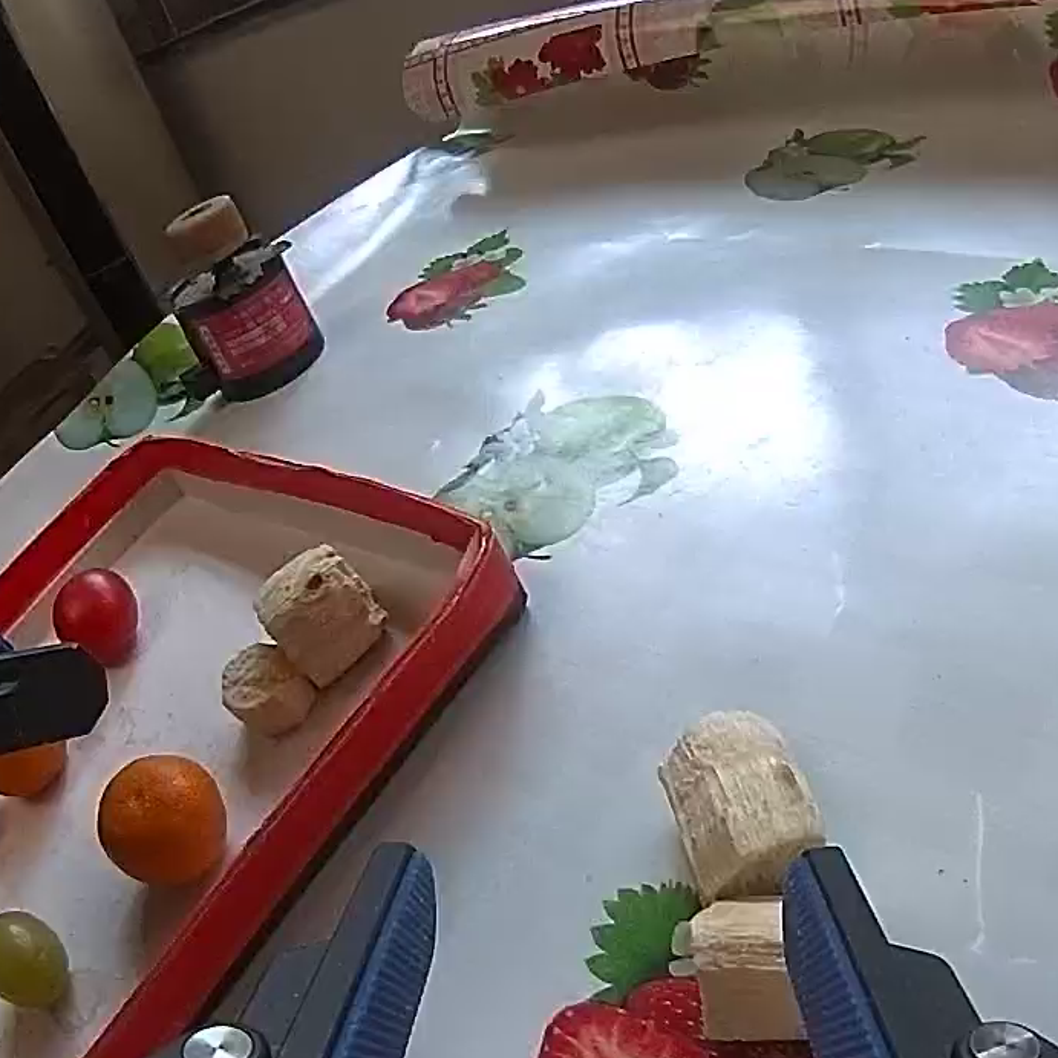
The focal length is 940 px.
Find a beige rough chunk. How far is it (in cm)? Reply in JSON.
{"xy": [743, 804], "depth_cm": 17.4}
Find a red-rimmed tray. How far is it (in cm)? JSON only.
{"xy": [190, 521], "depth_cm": 34.7}
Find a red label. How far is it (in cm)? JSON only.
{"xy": [257, 328], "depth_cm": 38.8}
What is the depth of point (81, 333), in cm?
184.0
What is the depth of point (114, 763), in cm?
26.4
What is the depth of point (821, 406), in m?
0.288
